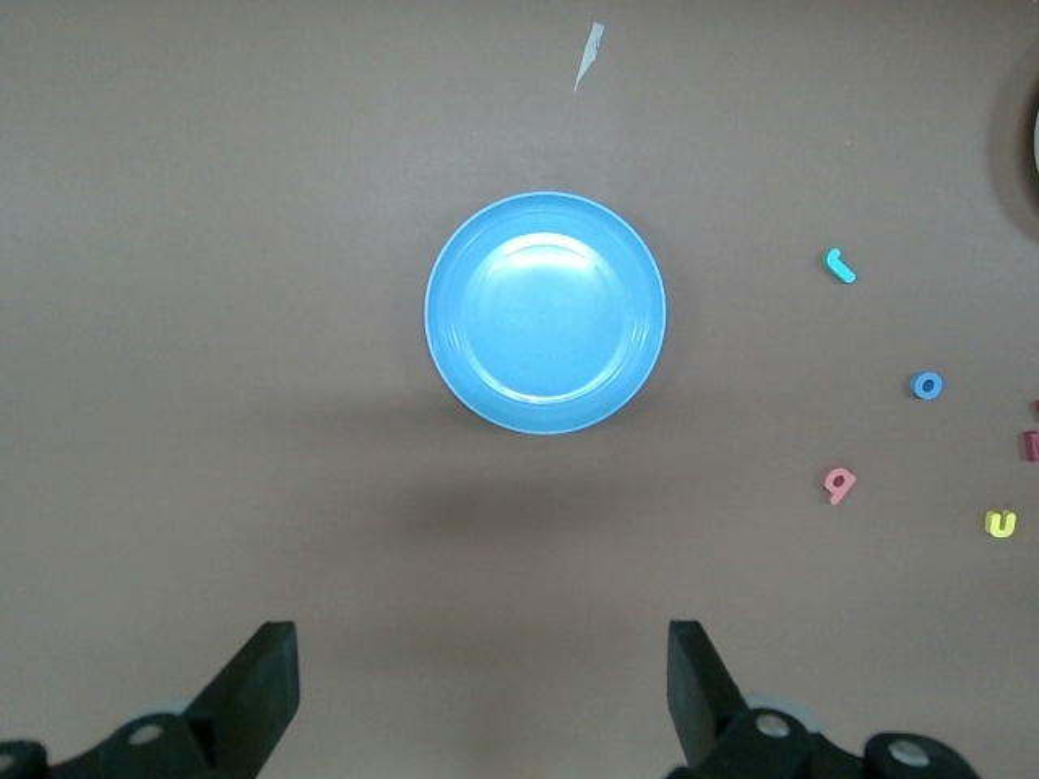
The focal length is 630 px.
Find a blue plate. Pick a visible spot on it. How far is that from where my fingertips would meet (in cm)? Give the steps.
Where the fingertips would meet: at (485, 634), depth: about 16.4 cm
Blue plate: at (546, 315), depth: about 53.5 cm
Forward = object depth - fingertip depth = 53.5 - 16.4 = 37.1 cm
Right of the fingertips: about 2.9 cm
Down from the fingertips: about -13.1 cm
Distance = sqrt(forward^2 + right^2 + down^2) = sqrt(37.1^2 + 2.9^2 + (-13.1)^2) = 39.5 cm
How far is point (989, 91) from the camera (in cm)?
51.9
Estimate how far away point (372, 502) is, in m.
0.565
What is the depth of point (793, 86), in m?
0.514
